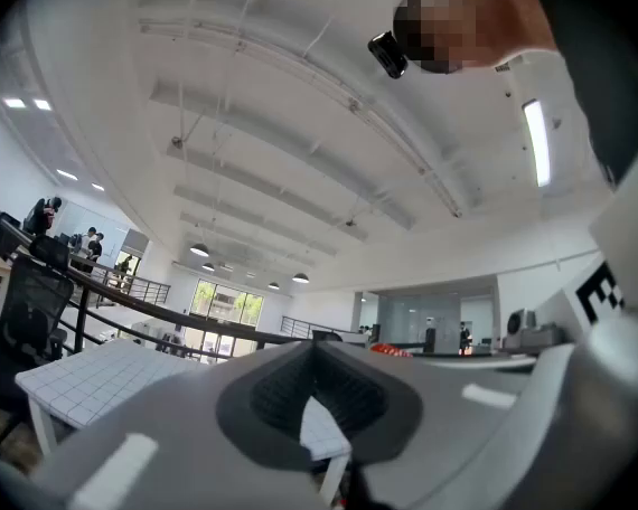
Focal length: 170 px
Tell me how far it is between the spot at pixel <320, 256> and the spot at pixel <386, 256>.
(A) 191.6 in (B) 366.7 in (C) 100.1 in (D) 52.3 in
C
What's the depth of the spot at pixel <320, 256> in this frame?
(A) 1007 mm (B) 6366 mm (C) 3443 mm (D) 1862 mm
B
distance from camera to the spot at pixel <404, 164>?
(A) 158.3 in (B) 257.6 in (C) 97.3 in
C
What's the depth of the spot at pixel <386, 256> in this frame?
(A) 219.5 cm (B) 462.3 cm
B
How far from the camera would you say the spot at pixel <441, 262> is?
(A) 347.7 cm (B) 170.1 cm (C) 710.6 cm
A
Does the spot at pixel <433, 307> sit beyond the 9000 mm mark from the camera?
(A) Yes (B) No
B
